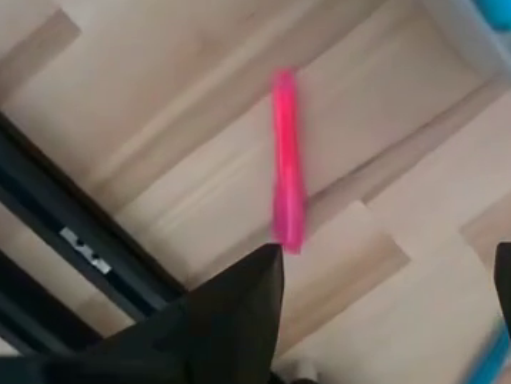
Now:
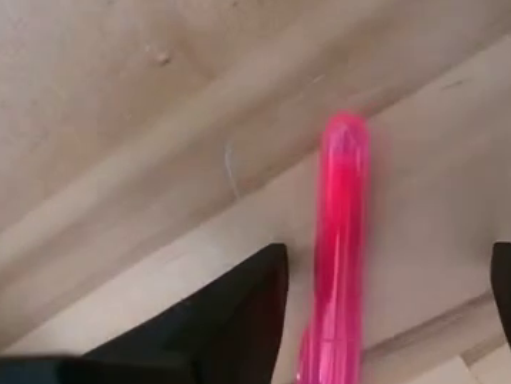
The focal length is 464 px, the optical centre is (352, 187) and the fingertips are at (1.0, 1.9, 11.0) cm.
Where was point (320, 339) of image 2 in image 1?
[283, 186]
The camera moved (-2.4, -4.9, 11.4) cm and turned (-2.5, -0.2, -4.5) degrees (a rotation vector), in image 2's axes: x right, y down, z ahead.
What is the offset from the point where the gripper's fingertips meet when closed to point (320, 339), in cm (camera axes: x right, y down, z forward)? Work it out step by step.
In image 1: (283, 186)
Lens distortion: small
Corrected for the turn = (283, 186) rotated by (2.5, 0.2, 4.5) degrees = (286, 160)
Disparity in y = 160 - 339 = -179 px
Pixels from centre = 160 - 187 = -27 px
Depth = (focal length · move down - pixels from centre · move ahead) / disparity = (464 · (-4.9) - (-27) · 11.4) / (-179) = (-2273.6 - (-307.8)) / (-179) = -1965.8 / (-179) = 11.0 cm
Right of the camera = (x - centre x) · depth / focal length = (320 - 352) · 11.0 / 464 = -0.8 cm
Down from the camera = (y - centre y) · depth / focal length = (339 - 187) · 11.0 / 464 = 3.6 cm
Offset = (right, down, depth) - fingertips = (-0.8, 3.6, 11.0) - (1.0, 1.9, 11.0) = (-1.8, 1.7, 0.0) cm
Between the fingers? maybe
